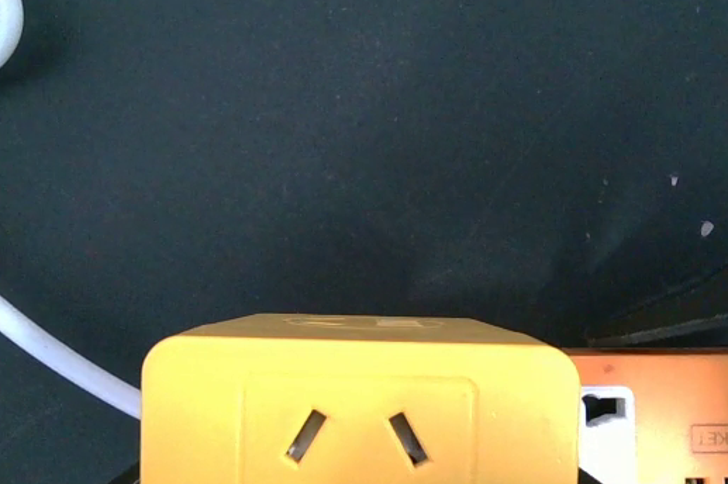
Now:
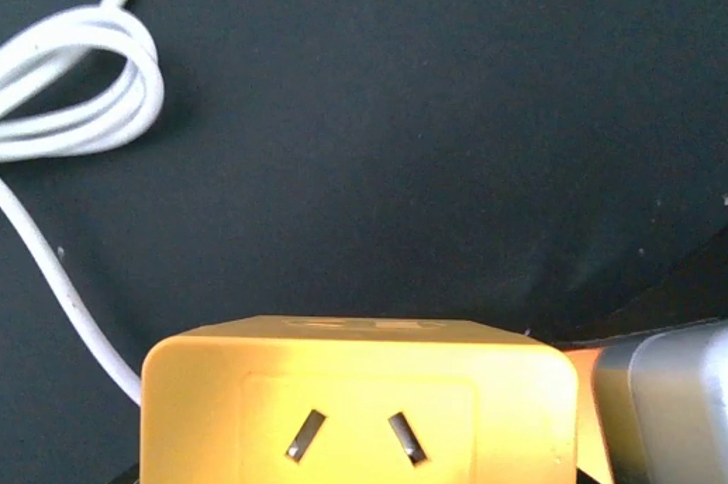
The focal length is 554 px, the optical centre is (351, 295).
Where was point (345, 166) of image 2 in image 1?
[250, 130]
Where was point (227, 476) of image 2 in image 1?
moved
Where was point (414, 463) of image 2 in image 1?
moved
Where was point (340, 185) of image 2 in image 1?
[243, 152]
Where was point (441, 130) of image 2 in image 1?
[364, 90]
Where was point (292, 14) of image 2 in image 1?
out of view
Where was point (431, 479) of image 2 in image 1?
moved
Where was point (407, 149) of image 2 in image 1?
[325, 112]
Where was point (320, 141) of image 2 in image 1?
[218, 98]
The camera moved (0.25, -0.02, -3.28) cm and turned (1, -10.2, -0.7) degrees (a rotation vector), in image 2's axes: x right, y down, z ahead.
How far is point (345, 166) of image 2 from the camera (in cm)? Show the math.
Same point in image 1: (250, 130)
Lens distortion: small
Without the rotation = (250, 130) rotated by (-1, 10.2, 0.7) degrees = (352, 142)
Shift in y = 142 - 166 = -24 px
Pixels from centre = 142 - 295 = -153 px
Depth = (focal length * move down - pixels from centre * move ahead) / shift = (554 * (-0.02) - (-153) * (-3.28)) / (-24) = (-11.08 - 501.84) / (-24) = -512.92 / (-24) = 21.4 cm
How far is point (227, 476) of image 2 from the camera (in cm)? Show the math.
Same point in image 1: it moved, so can't triangulate
Estimated depth ≈ 7.1 cm
